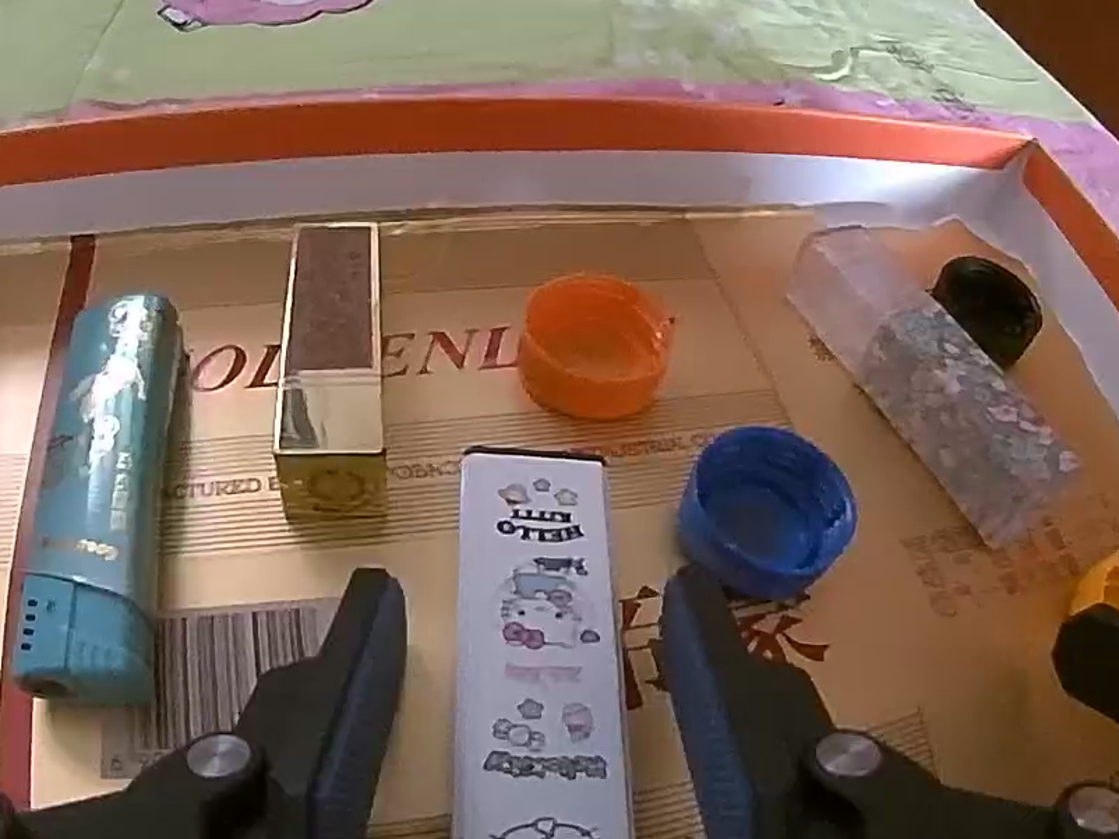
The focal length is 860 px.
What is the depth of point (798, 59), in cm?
29.7
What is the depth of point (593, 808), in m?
0.103
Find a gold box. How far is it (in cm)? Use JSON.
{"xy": [327, 450], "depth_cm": 13.0}
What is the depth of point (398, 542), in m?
0.139
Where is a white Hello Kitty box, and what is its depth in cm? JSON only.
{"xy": [544, 808], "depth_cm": 10.2}
